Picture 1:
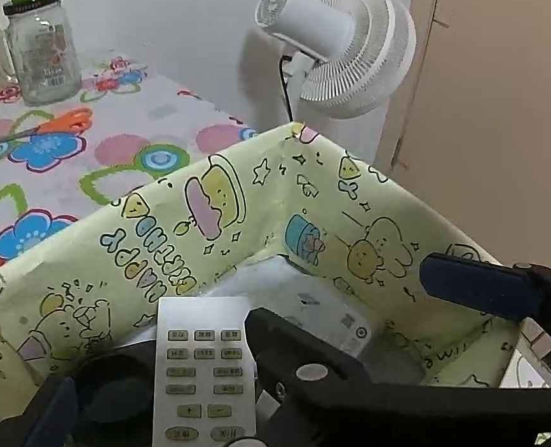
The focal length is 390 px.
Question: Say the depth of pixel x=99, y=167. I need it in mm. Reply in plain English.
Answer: I'd say 322 millimetres.

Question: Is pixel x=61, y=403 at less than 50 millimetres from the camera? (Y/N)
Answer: N.

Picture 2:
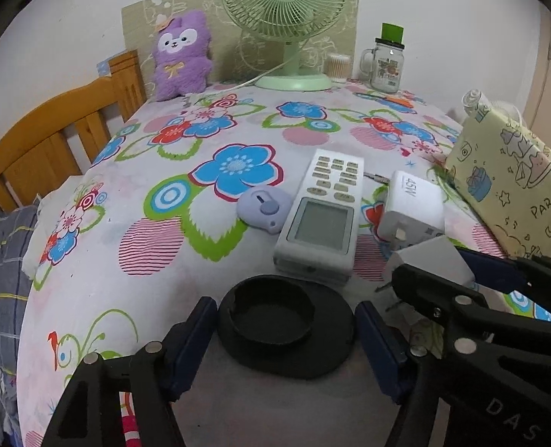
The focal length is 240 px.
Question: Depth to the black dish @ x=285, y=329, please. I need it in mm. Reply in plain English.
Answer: Roughly 107 millimetres from the viewpoint.

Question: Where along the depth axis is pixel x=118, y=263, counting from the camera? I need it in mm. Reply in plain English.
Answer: Somewhere near 141 millimetres.

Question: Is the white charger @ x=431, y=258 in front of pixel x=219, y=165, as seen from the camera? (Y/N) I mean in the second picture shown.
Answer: Y.

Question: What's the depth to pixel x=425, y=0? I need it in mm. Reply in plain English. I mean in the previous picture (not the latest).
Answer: I'd estimate 935 millimetres.

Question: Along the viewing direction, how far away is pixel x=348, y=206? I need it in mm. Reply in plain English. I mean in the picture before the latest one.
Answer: Looks like 201 millimetres.

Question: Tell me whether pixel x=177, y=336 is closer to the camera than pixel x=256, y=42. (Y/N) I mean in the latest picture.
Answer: Y.

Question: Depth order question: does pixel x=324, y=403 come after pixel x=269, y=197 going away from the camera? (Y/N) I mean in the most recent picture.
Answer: N.

